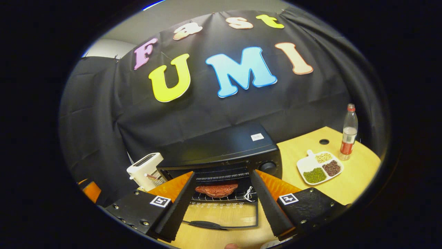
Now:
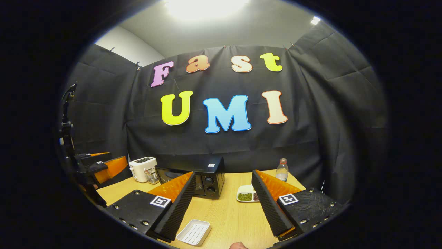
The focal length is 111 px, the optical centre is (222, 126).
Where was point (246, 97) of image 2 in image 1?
[259, 48]
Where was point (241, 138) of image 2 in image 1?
[268, 96]
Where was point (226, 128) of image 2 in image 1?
[245, 86]
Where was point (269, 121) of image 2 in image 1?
[295, 71]
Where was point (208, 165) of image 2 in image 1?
[252, 139]
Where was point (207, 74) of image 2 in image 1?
[202, 35]
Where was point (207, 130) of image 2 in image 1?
[220, 94]
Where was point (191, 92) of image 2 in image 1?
[186, 55]
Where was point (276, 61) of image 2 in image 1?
[274, 21]
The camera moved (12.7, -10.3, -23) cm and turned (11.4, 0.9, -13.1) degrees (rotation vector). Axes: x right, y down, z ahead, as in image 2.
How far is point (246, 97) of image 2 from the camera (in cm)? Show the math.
Match in image 1: (259, 48)
Lens distortion: too large to triangulate
Depth ≈ 79.5 cm
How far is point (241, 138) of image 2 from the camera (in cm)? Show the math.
Match in image 1: (268, 96)
Lens distortion: too large to triangulate
Depth ≈ 77.6 cm
